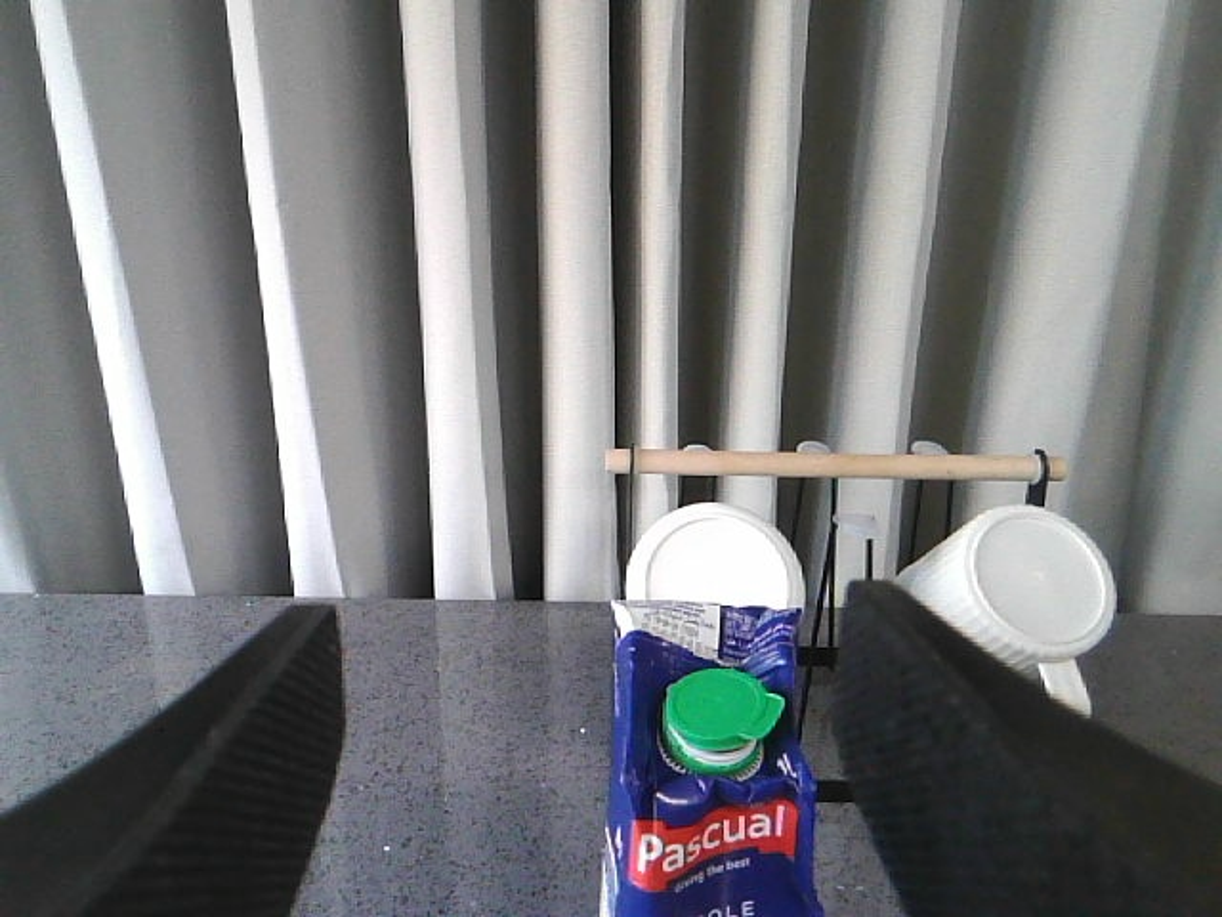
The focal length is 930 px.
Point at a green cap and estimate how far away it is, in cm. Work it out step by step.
Position in the image: (718, 711)
Edge pixels: (691, 768), (740, 670)
Apparent size = sqrt((740 - 691)**2 + (768 - 670)**2) = 110 px
True size ~ 3.3 cm
Depth = focal length * true size / apparent size = 930 * 3.3 / 110 = 27.9 cm
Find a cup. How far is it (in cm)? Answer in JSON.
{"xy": [1020, 581], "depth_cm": 44.8}
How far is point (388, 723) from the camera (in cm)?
57.8
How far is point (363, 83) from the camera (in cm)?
61.1
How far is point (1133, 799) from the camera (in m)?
0.068
